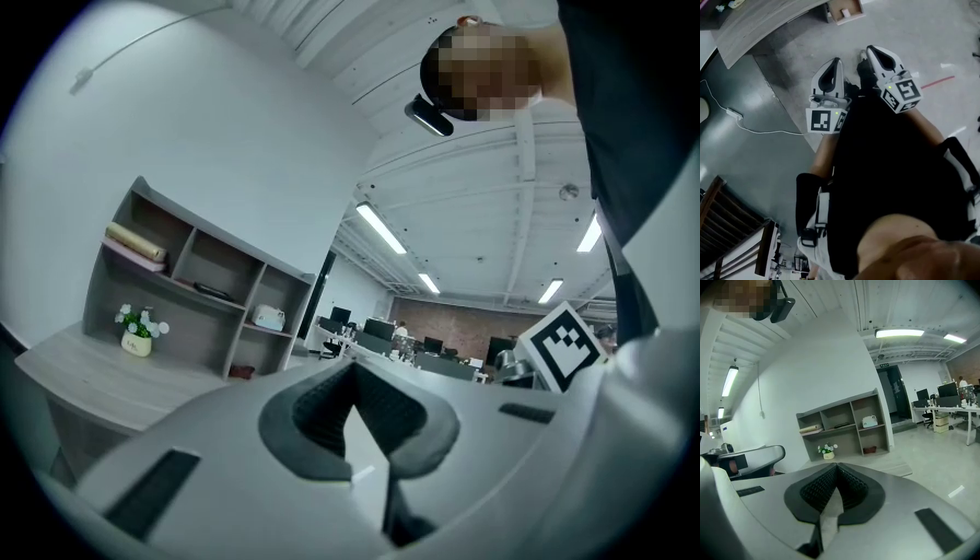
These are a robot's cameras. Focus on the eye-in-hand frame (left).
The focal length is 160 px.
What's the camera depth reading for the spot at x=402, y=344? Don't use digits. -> Nine feet
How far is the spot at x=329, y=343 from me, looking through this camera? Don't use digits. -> Twelve feet
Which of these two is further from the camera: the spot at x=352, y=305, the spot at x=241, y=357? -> The spot at x=352, y=305
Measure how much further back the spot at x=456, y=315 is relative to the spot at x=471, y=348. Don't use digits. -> Two feet
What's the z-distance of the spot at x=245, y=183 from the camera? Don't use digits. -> Two feet
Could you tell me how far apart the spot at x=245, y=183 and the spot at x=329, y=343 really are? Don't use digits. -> Twelve feet
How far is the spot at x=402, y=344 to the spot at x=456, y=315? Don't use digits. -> Eleven feet
